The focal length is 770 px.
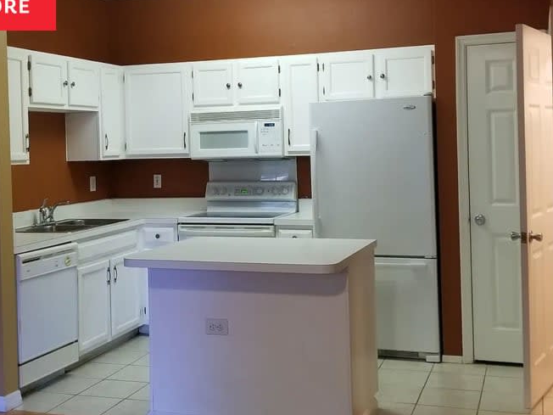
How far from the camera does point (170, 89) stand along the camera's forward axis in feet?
18.6

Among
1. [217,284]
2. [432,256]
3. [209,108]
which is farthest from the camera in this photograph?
[209,108]

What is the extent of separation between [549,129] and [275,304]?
5.95 ft

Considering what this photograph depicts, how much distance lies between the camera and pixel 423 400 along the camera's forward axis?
4.08 metres

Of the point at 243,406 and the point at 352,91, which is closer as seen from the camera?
the point at 243,406

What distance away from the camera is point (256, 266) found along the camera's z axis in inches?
130

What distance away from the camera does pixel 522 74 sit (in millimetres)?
3712

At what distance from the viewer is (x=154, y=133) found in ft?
18.8

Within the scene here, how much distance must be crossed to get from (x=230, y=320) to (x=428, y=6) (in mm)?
2855

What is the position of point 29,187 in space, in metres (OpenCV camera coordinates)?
(-1.71, -0.14, 5.27)

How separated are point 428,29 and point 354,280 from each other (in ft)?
7.95

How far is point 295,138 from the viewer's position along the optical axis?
5379mm

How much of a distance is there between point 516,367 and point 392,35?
2.35 meters

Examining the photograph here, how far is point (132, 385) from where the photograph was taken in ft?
14.5

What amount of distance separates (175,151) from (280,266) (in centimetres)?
265

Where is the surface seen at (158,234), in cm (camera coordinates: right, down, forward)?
(-85, 20, 552)

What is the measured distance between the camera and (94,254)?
16.0ft

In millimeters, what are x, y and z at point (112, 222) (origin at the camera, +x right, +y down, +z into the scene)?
(-1132, 105, 5264)

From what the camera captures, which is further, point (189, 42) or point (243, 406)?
point (189, 42)

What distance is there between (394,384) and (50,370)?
6.51 feet

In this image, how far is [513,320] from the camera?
464 centimetres

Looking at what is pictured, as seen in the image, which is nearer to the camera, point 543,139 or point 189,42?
point 543,139

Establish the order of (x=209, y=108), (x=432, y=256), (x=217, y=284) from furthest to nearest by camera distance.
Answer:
(x=209, y=108) > (x=432, y=256) > (x=217, y=284)
